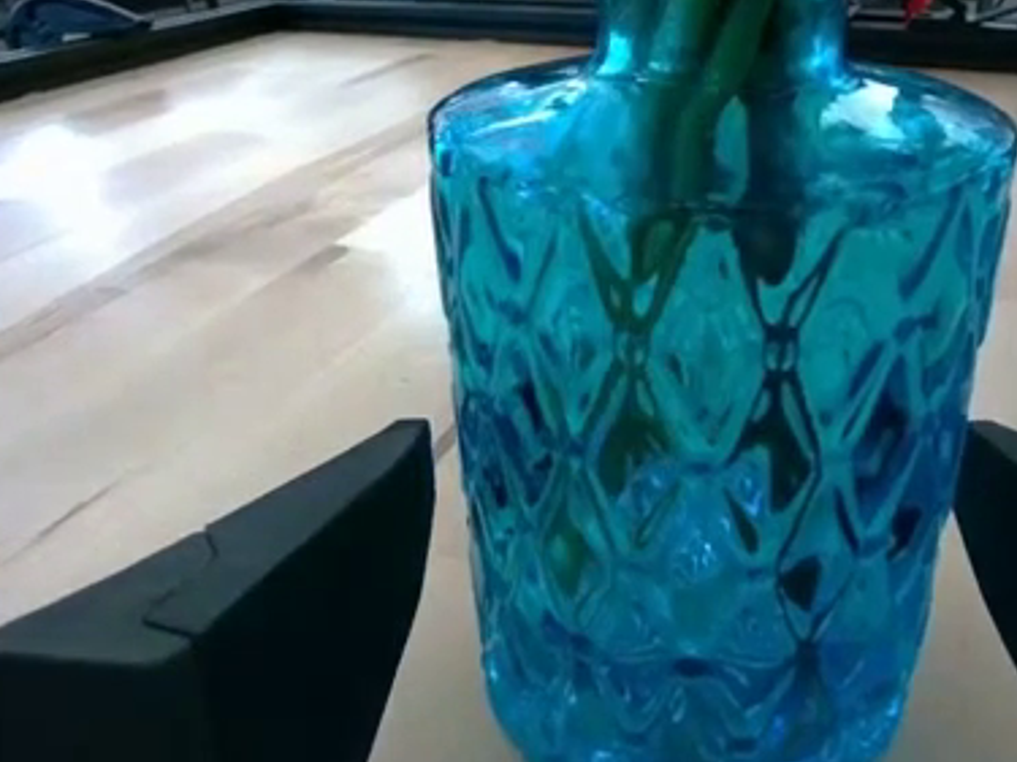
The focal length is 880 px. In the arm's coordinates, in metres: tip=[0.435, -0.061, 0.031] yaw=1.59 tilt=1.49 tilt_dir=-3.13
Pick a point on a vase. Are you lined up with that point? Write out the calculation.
Vase: pixel (722, 196)
Going straight down, the gripper lands at: (677, 703)
Offset right in the image ≈ -0.002 m
Offset up in the image ≈ -0.020 m (as if seen from straight overhead; perspective puts the point's pixel above the landing spot)
Image right, in the arm's axes = (cos(yaw), sin(yaw)) = (cos(1.59), sin(1.59)) = (-0.019, 1.000)
Image up, in the arm's axes = (-sin(yaw), cos(yaw)) = (-1.000, -0.019)
Move = offset right * image right + offset up * image up = -0.002 * (-0.019, 1.000) + (-0.020) * (-1.000, -0.019) = (0.020, -0.002) m
Goal = tip + move = (0.435, -0.061) + (0.020, -0.002) = (0.455, -0.063) m
Distance to move = sqrt(0.020^2 + (-0.002)^2) = 0.02010 m
Lined up (within 0.02 m)? 0.02010 >= 0.02, so no
